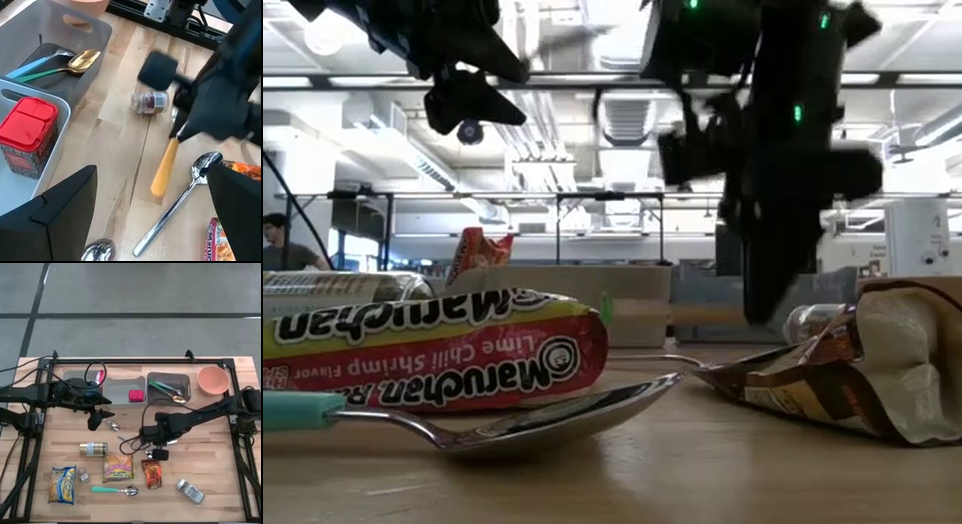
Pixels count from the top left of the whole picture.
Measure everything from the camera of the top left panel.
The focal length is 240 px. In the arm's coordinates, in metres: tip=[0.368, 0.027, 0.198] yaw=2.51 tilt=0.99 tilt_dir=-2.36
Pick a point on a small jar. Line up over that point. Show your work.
Small jar: at (150, 101)
Spot straight below the gripper: (100, 250)
Gap right in the image ~ 0.061 m
Gap up in the image ~ 0.222 m
Image right, in the arm's axes = (cos(yaw), sin(yaw)) = (cos(2.51), sin(2.51)) = (-0.807, 0.590)
Image up, in the arm's axes = (-sin(yaw), cos(yaw)) = (-0.590, -0.807)
Move = gap right * image right + gap up * image up = 0.061 * (-0.807, 0.590) + 0.222 * (-0.590, -0.807) = (-0.180, -0.143) m
New position = tip + move = (0.368, 0.027) + (-0.180, -0.143) = (0.188, -0.116) m
Distance to move = sqrt((-0.180)**2 + (-0.143)**2) = 0.230 m
Lined up to begin with (within 0.02 m)? 0.230 >= 0.02, so no
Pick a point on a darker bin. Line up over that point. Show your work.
Darker bin: at (90, 32)
Spot straight below the gripper: (100, 250)
Gap right in the image ~ -0.053 m
Gap up in the image ~ 0.353 m
Image right, in the arm's axes = (cos(yaw), sin(yaw)) = (cos(2.51), sin(2.51)) = (-0.807, 0.590)
Image up, in the arm's axes = (-sin(yaw), cos(yaw)) = (-0.590, -0.807)
Move = gap right * image right + gap up * image up = -0.053 * (-0.807, 0.590) + 0.353 * (-0.590, -0.807) = (-0.165, -0.316) m
New position = tip + move = (0.368, 0.027) + (-0.165, -0.316) = (0.203, -0.289) m
Distance to move = sqrt((-0.165)**2 + (-0.316)**2) = 0.356 m
Lined up to begin with (within 0.02 m)? 0.356 >= 0.02, so no
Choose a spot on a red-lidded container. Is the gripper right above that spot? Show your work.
Red-lidded container: at (25, 136)
Spot straight below the gripper: (100, 250)
Gap right in the image ~ -0.096 m
Gap up in the image ~ 0.091 m
Image right, in the arm's axes = (cos(yaw), sin(yaw)) = (cos(2.51), sin(2.51)) = (-0.807, 0.590)
Image up, in the arm's axes = (-sin(yaw), cos(yaw)) = (-0.590, -0.807)
Move = gap right * image right + gap up * image up = -0.096 * (-0.807, 0.590) + 0.091 * (-0.590, -0.807) = (0.024, -0.130) m
New position = tip + move = (0.368, 0.027) + (0.024, -0.130) = (0.392, -0.103) m
Distance to move = sqrt(0.024**2 + (-0.130)**2) = 0.132 m
Lined up (within 0.02 m)? 0.132 >= 0.02, so no
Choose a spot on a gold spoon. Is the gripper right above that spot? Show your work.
Gold spoon: at (84, 59)
Spot straight below the gripper: (100, 250)
Gap right in the image ~ -0.057 m
Gap up in the image ~ 0.306 m
Image right, in the arm's axes = (cos(yaw), sin(yaw)) = (cos(2.51), sin(2.51)) = (-0.807, 0.590)
Image up, in the arm's axes = (-sin(yaw), cos(yaw)) = (-0.590, -0.807)
Move = gap right * image right + gap up * image up = -0.057 * (-0.807, 0.590) + 0.306 * (-0.590, -0.807) = (-0.135, -0.281) m
New position = tip + move = (0.368, 0.027) + (-0.135, -0.281) = (0.233, -0.254) m
Distance to move = sqrt((-0.135)**2 + (-0.281)**2) = 0.312 m
Lined up (within 0.02 m)? 0.312 >= 0.02, so no
